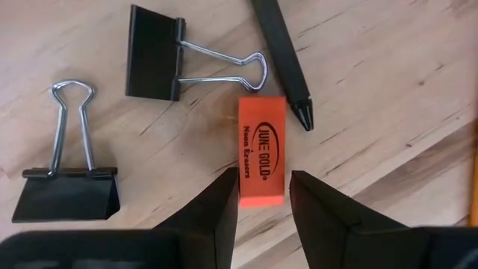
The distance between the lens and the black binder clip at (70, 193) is 3.7in.
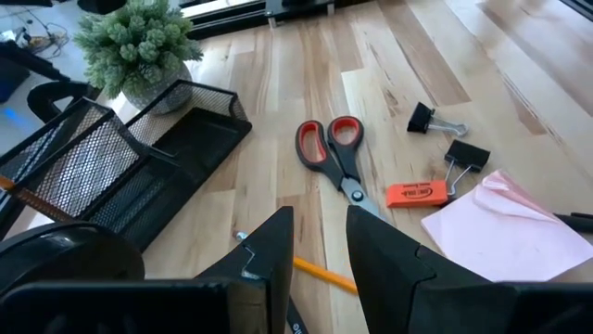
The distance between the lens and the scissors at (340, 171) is 11.4in.
